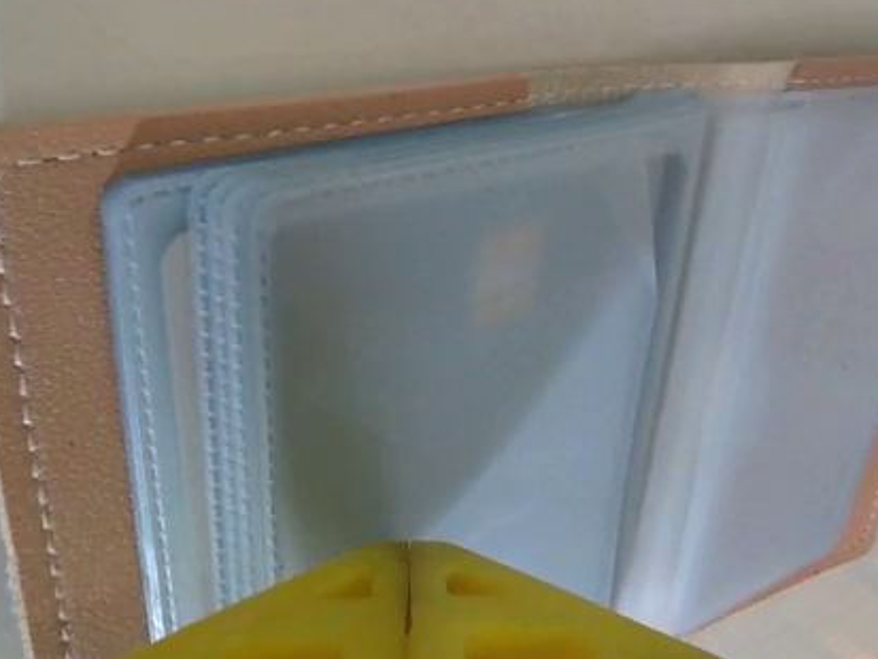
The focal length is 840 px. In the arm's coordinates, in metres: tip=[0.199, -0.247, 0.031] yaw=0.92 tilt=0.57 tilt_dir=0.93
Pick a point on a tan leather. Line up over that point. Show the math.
Tan leather: at (24, 186)
Going straight down, the gripper lands at: (341, 505)
Offset right in the image ≈ -0.028 m
Offset up in the image ≈ 0.049 m
Image right, in the arm's axes = (cos(yaw), sin(yaw)) = (cos(0.92), sin(0.92)) = (0.606, 0.796)
Image up, in the arm's axes = (-sin(yaw), cos(yaw)) = (-0.796, 0.606)
Move = offset right * image right + offset up * image up = -0.028 * (0.606, 0.796) + 0.049 * (-0.796, 0.606) = (-0.056, 0.007) m
Goal = tip + move = (0.199, -0.247) + (-0.056, 0.007) = (0.143, -0.240) m
Length of the move = sqrt((-0.056)^2 + 0.007^2) = 0.056 m
Lined up before the move (within 0.02 m)? 0.056 >= 0.02, so no
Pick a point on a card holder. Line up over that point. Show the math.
Card holder: at (817, 224)
Going straight down, the gripper lands at: (341, 505)
Offset right in the image ≈ 0.074 m
Offset up in the image ≈ 0.025 m
Image right, in the arm's axes = (cos(yaw), sin(yaw)) = (cos(0.92), sin(0.92)) = (0.606, 0.796)
Image up, in the arm's axes = (-sin(yaw), cos(yaw)) = (-0.796, 0.606)
Move = offset right * image right + offset up * image up = 0.074 * (0.606, 0.796) + 0.025 * (-0.796, 0.606) = (0.025, 0.074) m
Goal = tip + move = (0.199, -0.247) + (0.025, 0.074) = (0.224, -0.173) m
Length of the move = sqrt(0.025^2 + 0.074^2) = 0.078 m
Lined up before the move (within 0.02 m)? 0.078 >= 0.02, so no
